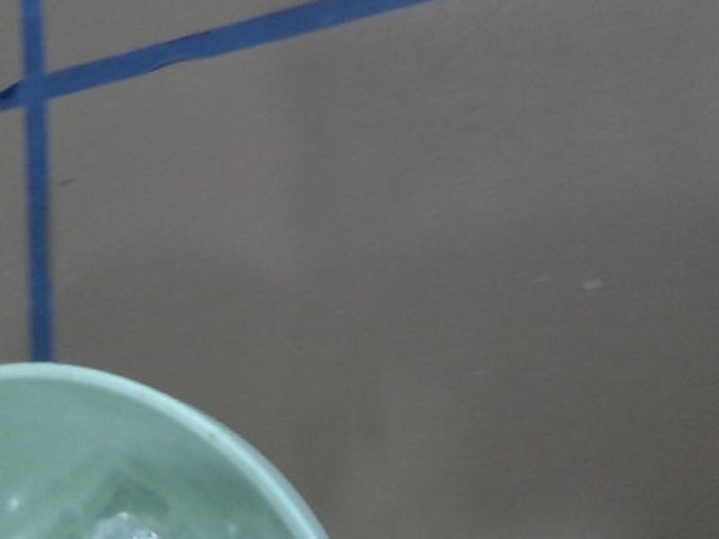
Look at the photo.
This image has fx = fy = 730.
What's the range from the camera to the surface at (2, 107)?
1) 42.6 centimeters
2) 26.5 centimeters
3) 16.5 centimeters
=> 2
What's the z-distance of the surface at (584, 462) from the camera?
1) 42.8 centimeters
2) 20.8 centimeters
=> 2
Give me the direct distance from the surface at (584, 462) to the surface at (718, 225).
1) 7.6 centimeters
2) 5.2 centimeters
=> 1
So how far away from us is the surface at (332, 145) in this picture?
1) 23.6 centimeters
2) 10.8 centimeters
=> 1
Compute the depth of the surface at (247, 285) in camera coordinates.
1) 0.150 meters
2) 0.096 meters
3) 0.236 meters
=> 3
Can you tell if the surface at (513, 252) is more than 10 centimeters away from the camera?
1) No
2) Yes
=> 2
